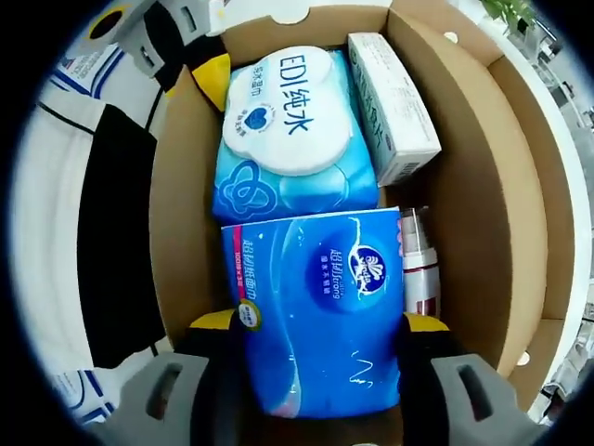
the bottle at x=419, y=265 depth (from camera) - 0.111 meters
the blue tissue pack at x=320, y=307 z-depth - 0.086 meters
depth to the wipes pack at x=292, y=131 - 0.094 meters
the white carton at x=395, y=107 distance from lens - 0.085 meters
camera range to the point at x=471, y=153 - 0.066 meters
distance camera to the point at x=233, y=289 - 0.093 meters
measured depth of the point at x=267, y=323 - 0.087 meters
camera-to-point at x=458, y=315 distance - 0.086 meters
